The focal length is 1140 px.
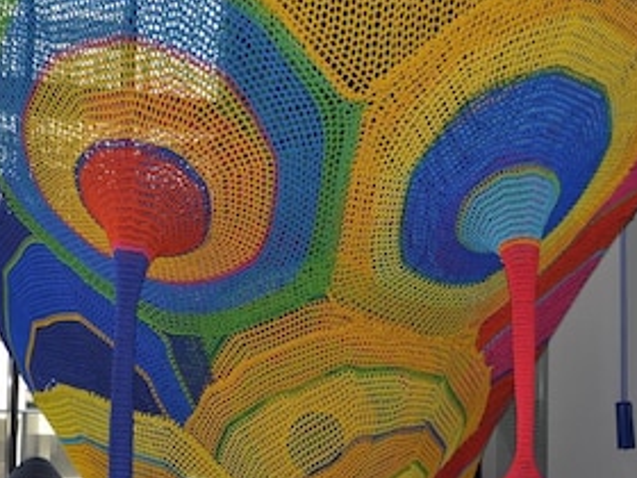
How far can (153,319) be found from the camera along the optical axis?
3984 millimetres

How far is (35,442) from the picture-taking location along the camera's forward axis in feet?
31.6

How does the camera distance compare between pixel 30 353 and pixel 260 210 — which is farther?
pixel 30 353

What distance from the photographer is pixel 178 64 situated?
10.6ft

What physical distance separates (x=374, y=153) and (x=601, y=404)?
5212 mm

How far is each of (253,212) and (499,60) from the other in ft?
2.90

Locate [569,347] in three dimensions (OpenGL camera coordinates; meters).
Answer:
(1.89, -0.81, -8.44)

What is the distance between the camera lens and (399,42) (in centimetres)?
315

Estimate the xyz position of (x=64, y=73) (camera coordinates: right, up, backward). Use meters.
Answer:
(-0.71, 0.46, -3.32)

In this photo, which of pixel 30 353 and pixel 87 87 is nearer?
pixel 87 87

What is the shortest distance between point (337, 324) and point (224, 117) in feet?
3.22

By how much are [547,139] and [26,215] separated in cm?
170

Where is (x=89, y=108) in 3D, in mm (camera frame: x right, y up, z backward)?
(-649, 371, -3337)

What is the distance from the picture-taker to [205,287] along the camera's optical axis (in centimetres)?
387

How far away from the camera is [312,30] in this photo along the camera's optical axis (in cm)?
310

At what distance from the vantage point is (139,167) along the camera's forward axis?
3323 millimetres

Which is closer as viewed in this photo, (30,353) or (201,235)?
(201,235)

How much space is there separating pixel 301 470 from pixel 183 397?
512 millimetres

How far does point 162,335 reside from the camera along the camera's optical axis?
400 cm

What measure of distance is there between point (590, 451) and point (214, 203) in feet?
17.8

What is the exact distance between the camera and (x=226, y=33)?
10.2 feet
